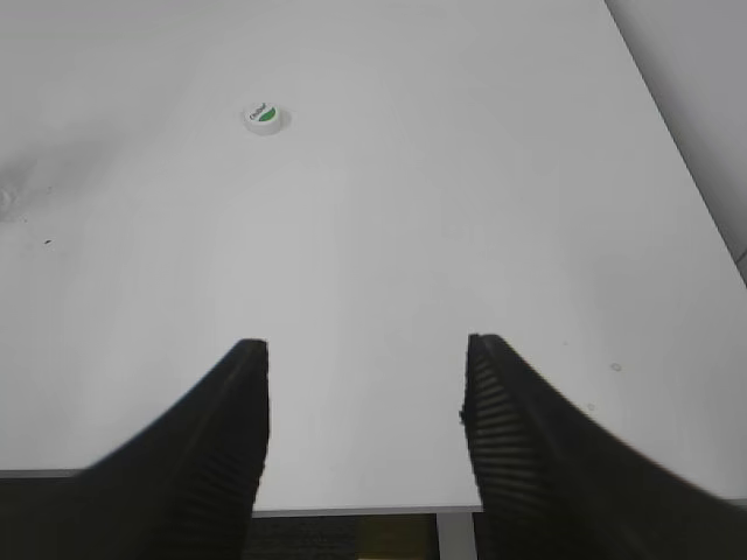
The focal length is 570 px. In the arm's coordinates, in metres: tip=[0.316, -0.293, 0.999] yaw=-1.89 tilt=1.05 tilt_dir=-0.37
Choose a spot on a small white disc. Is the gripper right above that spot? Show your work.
Small white disc: at (265, 117)
Going straight down, the gripper lands at: (331, 558)
Error right in the picture ≈ -0.065 m
Error up in the picture ≈ 0.341 m
Picture right, in the arm's axes = (cos(yaw), sin(yaw)) = (cos(-1.89), sin(-1.89)) = (-0.314, -0.949)
Picture up, in the arm's axes = (-sin(yaw), cos(yaw)) = (0.949, -0.314)
Move = error right · picture right + error up · picture up = -0.065 · (-0.314, -0.949) + 0.341 · (0.949, -0.314) = (0.344, -0.045) m
Goal = tip + move = (0.316, -0.293) + (0.344, -0.045) = (0.660, -0.338) m
Length of the move = √(0.344² + (-0.045)²) = 0.347 m
Lined up (within 0.02 m)? 0.347 ≥ 0.02, so no
